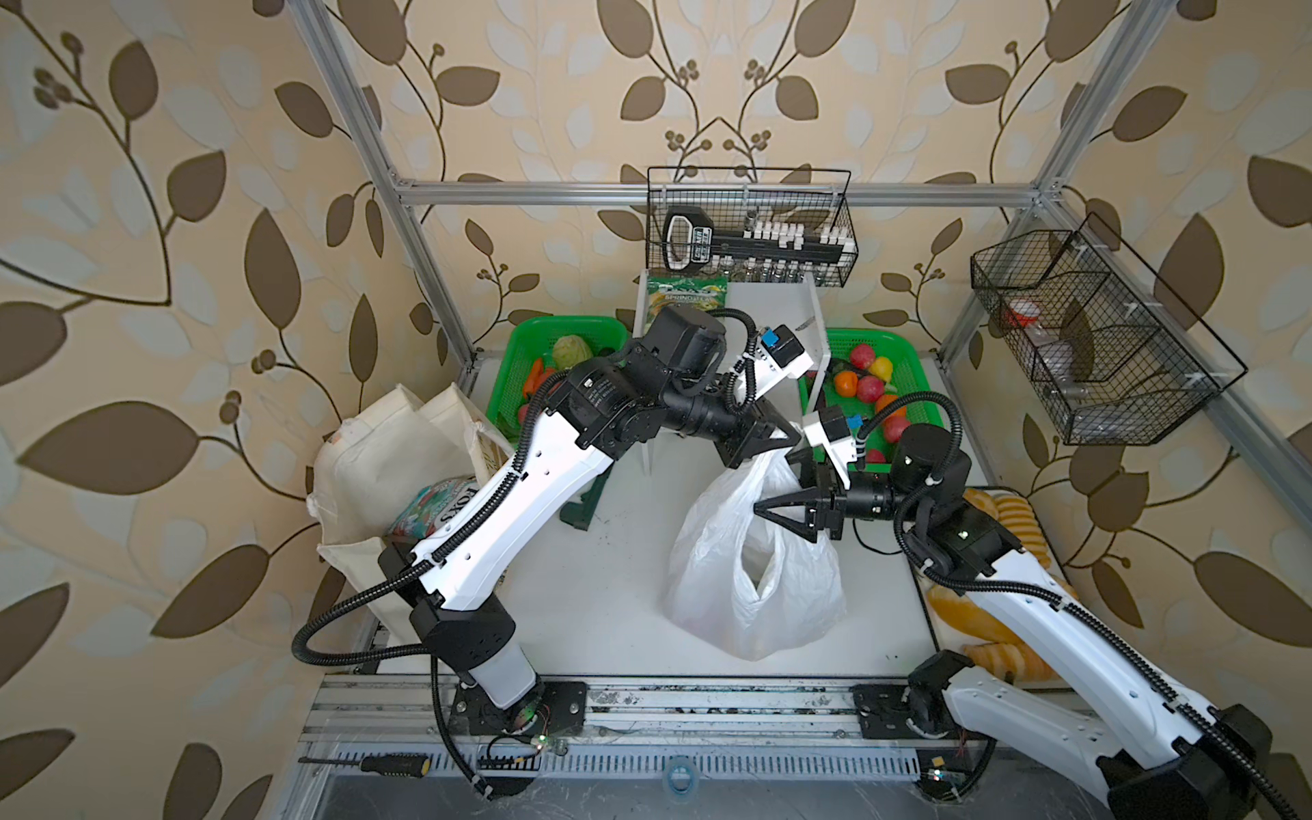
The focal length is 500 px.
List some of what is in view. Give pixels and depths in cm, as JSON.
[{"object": "pink red peach", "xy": [871, 389], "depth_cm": 108.2}, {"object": "small orange persimmon", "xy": [846, 383], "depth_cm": 110.3}]
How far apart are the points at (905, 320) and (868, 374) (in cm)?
17.5
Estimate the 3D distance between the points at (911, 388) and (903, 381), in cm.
4.3
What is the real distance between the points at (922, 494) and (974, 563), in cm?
8.0
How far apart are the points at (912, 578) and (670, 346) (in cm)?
68.5
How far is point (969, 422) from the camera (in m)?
1.16
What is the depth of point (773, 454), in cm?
57.9
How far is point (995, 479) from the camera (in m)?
1.06
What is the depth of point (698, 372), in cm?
47.8
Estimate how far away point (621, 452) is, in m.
0.45
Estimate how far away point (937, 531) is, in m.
0.54
